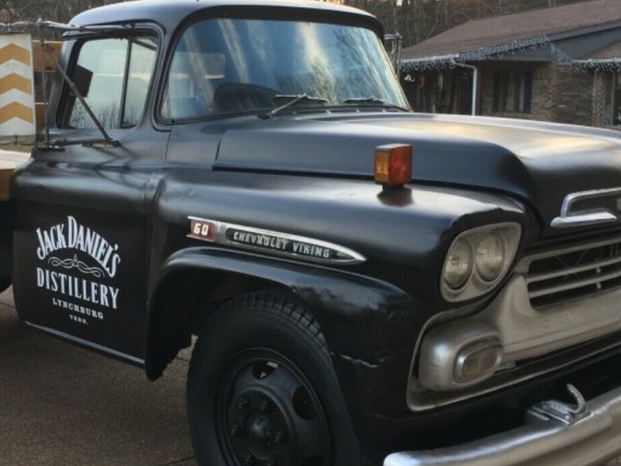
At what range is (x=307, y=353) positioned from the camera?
2.81 metres

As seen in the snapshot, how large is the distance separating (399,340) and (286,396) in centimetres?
55

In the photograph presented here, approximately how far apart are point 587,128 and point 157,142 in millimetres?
1866

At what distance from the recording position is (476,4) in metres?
45.7

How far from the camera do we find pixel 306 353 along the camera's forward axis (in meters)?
2.82

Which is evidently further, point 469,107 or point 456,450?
point 469,107

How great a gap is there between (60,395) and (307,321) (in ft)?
8.43

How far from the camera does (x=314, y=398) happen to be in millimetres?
2878

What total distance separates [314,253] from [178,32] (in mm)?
1450

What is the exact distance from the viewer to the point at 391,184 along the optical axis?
286cm

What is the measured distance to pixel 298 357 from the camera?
2853 millimetres

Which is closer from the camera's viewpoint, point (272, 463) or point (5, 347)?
point (272, 463)

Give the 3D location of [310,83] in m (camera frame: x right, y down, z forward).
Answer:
(0.00, -0.67, 4.02)

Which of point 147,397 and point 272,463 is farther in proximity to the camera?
point 147,397

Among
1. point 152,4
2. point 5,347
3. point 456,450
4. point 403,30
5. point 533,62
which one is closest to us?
point 456,450

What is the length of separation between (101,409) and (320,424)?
2177 millimetres

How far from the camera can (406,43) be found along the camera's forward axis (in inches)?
1756

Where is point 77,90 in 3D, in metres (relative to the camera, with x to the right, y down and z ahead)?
(-1.04, -0.63, 3.88)

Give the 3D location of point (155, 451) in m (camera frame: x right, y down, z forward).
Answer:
(-0.73, 1.03, 4.16)

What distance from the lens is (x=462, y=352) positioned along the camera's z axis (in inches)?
104

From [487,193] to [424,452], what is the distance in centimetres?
86

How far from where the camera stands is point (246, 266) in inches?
118

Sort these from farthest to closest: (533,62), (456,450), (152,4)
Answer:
(533,62), (152,4), (456,450)
